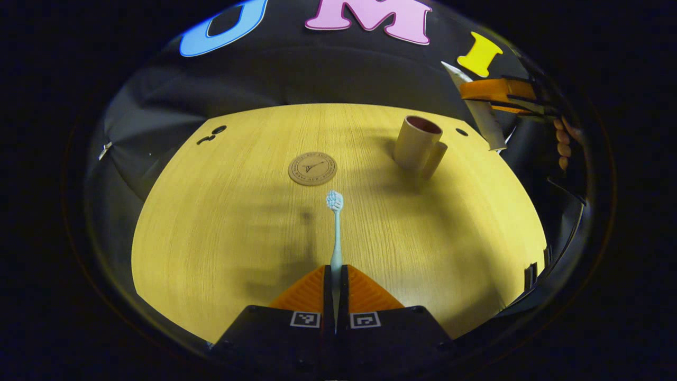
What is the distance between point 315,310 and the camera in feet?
0.230

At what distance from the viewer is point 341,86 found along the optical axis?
438 millimetres

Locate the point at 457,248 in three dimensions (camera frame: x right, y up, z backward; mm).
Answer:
(189, -95, -206)

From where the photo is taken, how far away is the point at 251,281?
0.173 metres

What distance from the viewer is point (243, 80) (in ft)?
1.128

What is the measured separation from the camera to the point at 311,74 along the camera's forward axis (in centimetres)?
38.3

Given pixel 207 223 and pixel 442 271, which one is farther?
pixel 207 223

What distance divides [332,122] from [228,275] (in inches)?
17.53

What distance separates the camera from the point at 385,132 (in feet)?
1.314

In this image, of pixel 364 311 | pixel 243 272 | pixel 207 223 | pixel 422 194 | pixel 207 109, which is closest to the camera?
pixel 364 311

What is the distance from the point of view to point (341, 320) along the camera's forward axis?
6.2cm

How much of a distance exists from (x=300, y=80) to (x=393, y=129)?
330mm

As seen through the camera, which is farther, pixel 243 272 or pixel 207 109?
pixel 207 109

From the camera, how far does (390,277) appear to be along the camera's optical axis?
18.8cm

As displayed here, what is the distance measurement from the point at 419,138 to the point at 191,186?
0.458 meters

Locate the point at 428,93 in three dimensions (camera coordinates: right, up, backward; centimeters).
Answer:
(32.1, 40.6, -43.4)

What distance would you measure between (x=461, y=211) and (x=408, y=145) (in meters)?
0.173

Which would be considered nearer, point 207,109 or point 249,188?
point 249,188

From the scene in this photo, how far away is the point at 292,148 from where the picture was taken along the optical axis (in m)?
0.337

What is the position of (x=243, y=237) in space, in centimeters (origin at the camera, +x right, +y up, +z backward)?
(-13.6, -7.0, -21.1)

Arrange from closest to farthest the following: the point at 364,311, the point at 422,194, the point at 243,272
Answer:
the point at 364,311
the point at 243,272
the point at 422,194

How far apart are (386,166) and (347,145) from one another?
0.102m

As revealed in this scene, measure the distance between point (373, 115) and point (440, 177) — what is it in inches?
12.32
